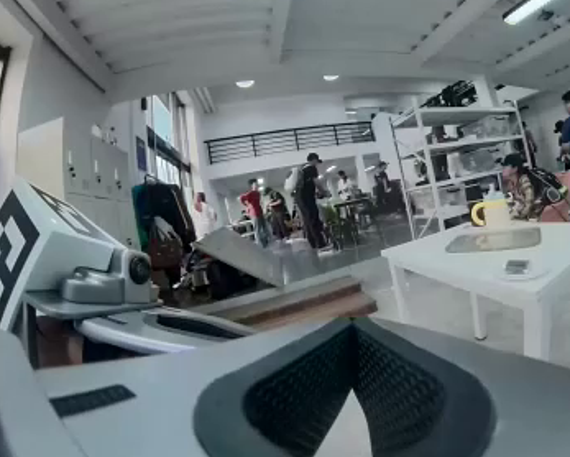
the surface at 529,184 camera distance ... 1.50 meters
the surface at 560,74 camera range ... 2.46 meters
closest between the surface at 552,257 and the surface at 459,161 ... the surface at 552,257
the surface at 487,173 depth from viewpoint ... 2.26 meters
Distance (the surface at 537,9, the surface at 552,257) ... 2.74 meters
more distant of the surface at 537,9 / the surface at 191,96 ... the surface at 191,96
